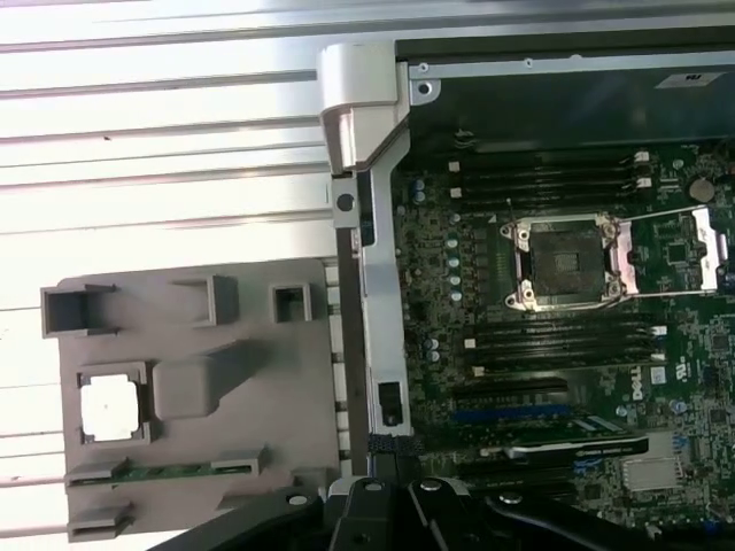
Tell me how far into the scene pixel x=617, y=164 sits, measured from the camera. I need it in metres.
0.364 meters
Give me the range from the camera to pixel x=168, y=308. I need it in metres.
0.366 meters
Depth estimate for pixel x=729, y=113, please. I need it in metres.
0.311 meters
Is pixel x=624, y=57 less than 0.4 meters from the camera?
Yes
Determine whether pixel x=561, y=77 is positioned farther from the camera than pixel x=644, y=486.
No
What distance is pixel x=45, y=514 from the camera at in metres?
0.363 meters
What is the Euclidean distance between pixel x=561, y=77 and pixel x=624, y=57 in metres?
0.029 meters
